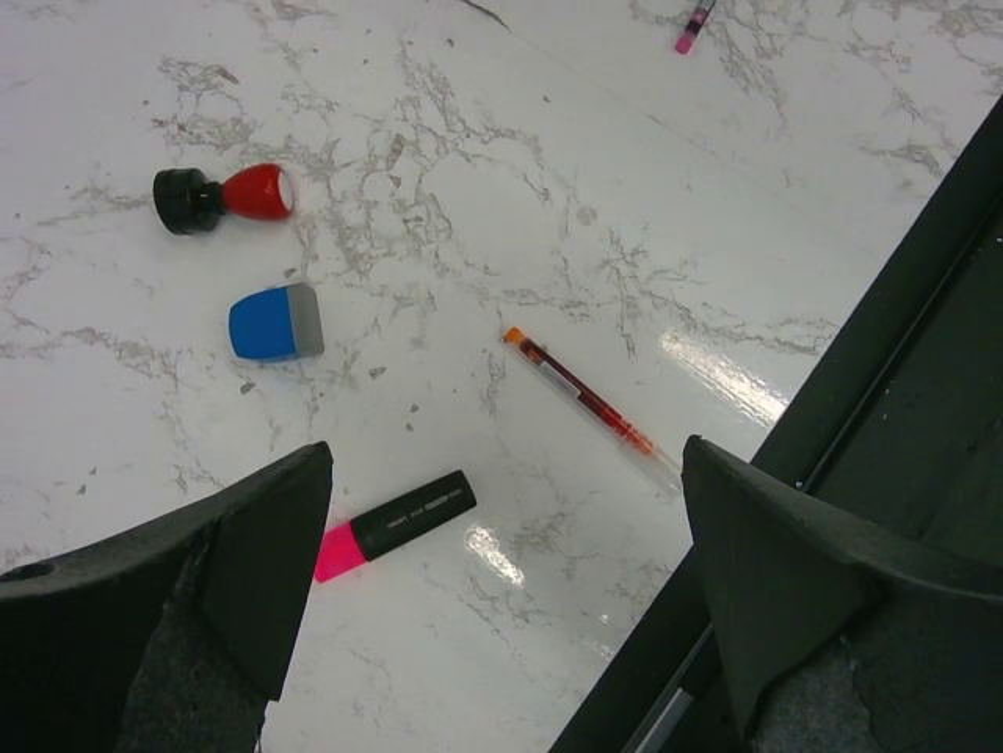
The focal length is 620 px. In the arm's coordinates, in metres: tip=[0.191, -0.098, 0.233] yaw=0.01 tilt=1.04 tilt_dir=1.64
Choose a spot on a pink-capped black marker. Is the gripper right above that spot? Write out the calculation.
Pink-capped black marker: pixel (398, 521)
Where the gripper would land: (549, 468)
Gap right in the picture ≈ -0.087 m
Gap up in the picture ≈ -0.030 m
Picture right, in the arm's axes = (cos(yaw), sin(yaw)) = (cos(0.01), sin(0.01)) = (1.000, 0.010)
Picture up, in the arm's axes = (-sin(yaw), cos(yaw)) = (-0.010, 1.000)
Move = gap right * picture right + gap up * picture up = -0.087 * (1.000, 0.010) + (-0.030) * (-0.010, 1.000) = (-0.087, -0.031) m
Goal = tip + move = (0.191, -0.098) + (-0.087, -0.031) = (0.104, -0.129) m
Distance to move = sqrt((-0.087)^2 + (-0.031)^2) = 0.092 m
Lined up (within 0.02 m)? 0.092 >= 0.02, so no
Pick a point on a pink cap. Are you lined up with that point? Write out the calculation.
Pink cap: pixel (339, 556)
Where the gripper would land: (549, 468)
Gap right in the picture ≈ -0.123 m
Gap up in the picture ≈ -0.050 m
Picture right, in the arm's axes = (cos(yaw), sin(yaw)) = (cos(0.01), sin(0.01)) = (1.000, 0.010)
Picture up, in the arm's axes = (-sin(yaw), cos(yaw)) = (-0.010, 1.000)
Move = gap right * picture right + gap up * picture up = -0.123 * (1.000, 0.010) + (-0.050) * (-0.010, 1.000) = (-0.122, -0.051) m
Goal = tip + move = (0.191, -0.098) + (-0.122, -0.051) = (0.069, -0.149) m
Distance to move = sqrt((-0.122)^2 + (-0.051)^2) = 0.132 m
Lined up (within 0.02 m)? 0.132 >= 0.02, so no
